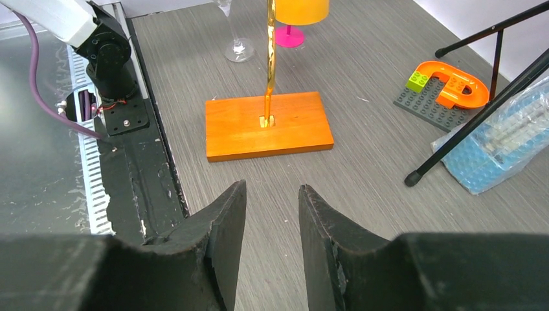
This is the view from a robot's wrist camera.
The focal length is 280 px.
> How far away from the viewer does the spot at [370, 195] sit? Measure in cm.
44.7 cm
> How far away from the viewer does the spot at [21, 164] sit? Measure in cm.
44.5 cm
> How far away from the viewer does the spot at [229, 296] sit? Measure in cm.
9.9 cm
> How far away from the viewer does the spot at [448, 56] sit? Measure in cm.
63.5 cm
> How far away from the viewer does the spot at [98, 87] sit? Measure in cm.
48.2 cm
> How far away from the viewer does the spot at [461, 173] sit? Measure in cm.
45.2 cm
